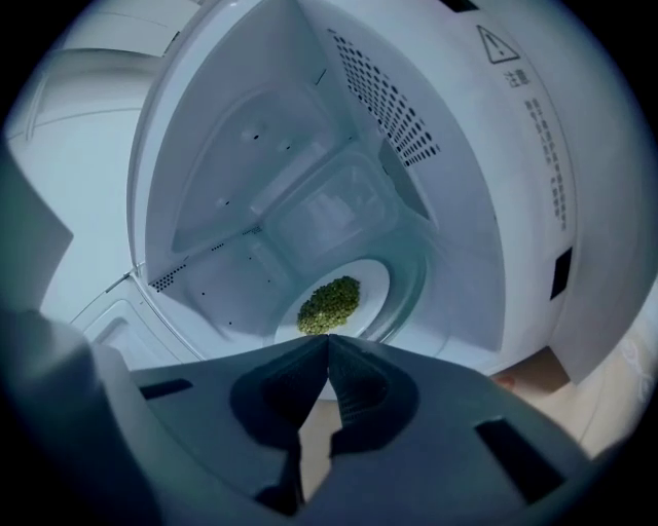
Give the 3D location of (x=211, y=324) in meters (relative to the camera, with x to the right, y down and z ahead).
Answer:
(-0.165, 0.088, 0.179)

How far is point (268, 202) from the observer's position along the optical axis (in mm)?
290

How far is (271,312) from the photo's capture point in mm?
270

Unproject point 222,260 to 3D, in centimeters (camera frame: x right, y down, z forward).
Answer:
(-18.9, -0.2, 24.6)

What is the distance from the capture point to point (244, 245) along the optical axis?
0.30 m

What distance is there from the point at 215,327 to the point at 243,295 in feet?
0.25

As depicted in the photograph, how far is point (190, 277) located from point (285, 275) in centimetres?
19.4

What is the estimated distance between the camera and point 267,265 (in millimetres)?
330

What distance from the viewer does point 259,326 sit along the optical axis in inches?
9.37

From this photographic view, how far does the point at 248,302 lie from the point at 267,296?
0.04 m

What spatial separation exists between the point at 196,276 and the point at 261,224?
18.1 centimetres

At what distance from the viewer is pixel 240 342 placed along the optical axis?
0.653ft

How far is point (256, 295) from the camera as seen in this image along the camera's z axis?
26.9 cm

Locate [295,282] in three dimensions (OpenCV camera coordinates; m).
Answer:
(-0.076, 0.047, 0.349)

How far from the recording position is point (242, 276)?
26.4 centimetres

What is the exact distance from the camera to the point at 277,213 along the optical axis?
1.036 feet
